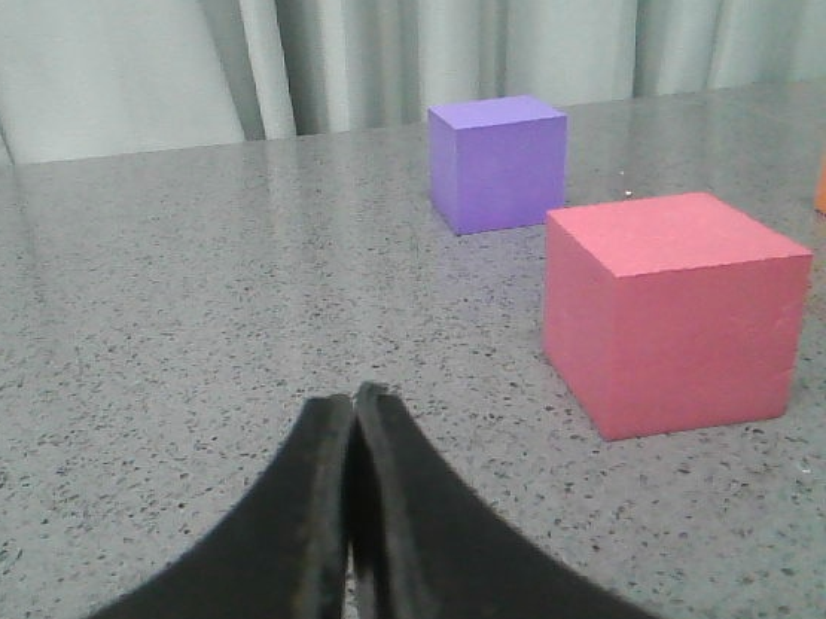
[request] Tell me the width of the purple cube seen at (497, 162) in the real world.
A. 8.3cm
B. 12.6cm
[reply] A
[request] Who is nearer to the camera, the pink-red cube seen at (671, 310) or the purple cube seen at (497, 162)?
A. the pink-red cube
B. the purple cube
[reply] A
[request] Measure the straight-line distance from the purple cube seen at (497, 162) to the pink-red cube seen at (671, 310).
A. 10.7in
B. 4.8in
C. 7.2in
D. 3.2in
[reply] C
